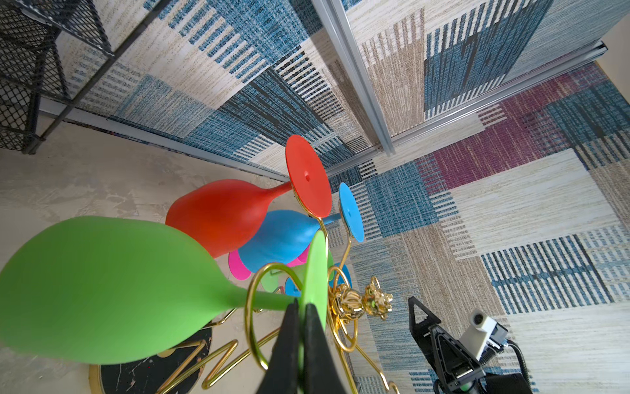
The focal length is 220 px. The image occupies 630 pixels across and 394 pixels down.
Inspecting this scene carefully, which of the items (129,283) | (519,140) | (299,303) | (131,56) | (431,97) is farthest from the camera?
(519,140)

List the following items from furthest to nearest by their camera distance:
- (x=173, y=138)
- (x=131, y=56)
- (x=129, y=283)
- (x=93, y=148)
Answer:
1. (x=173, y=138)
2. (x=93, y=148)
3. (x=131, y=56)
4. (x=129, y=283)

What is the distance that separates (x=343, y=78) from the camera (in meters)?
0.469

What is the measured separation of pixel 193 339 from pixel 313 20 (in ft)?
1.627

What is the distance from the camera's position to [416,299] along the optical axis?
473mm

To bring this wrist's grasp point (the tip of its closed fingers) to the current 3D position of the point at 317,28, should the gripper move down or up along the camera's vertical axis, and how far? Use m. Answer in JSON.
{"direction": "up", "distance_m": 0.291}

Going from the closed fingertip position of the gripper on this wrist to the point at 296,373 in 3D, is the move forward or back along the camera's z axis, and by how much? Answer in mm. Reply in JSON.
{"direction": "back", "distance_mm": 34}

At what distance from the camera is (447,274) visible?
70.6 cm

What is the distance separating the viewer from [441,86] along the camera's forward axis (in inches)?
22.86

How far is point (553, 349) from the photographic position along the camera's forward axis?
1.897 ft

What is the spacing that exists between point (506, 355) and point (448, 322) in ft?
0.467

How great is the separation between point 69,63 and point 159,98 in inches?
4.38

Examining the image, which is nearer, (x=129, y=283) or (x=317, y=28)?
(x=129, y=283)

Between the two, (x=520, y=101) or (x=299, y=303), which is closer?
(x=299, y=303)

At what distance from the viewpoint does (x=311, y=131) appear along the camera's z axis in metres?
0.637

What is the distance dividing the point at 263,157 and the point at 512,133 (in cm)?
76.4

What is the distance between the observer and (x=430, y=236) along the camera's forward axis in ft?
2.431

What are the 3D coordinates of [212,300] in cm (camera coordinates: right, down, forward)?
(-5.0, 5.7, 12.3)

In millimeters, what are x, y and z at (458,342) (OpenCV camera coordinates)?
(262, 239, 369)

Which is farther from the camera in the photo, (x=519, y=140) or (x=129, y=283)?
(x=519, y=140)

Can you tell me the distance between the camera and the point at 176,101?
40.3cm

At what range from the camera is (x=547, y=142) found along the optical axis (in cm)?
62.7

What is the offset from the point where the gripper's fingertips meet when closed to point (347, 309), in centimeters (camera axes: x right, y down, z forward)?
(3.9, 4.5, 9.6)

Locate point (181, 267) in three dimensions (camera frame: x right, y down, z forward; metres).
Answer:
(-0.068, 0.041, 0.124)

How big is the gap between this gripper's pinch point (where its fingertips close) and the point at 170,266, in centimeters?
7.8

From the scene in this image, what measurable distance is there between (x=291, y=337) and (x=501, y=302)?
848 mm

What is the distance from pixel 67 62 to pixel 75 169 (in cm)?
13.4
